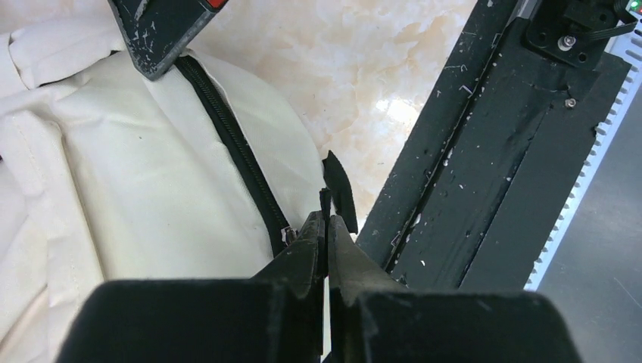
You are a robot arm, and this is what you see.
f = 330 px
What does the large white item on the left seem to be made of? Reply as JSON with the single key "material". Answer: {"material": "fabric"}
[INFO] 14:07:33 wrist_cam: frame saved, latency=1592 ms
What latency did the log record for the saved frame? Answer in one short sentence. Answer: The recorded latency was 1592 ms.
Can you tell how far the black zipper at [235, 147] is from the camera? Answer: ~21 cm
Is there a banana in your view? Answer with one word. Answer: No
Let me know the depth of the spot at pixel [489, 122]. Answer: ~30 cm
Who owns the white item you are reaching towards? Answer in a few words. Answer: Can't tell from the photo.
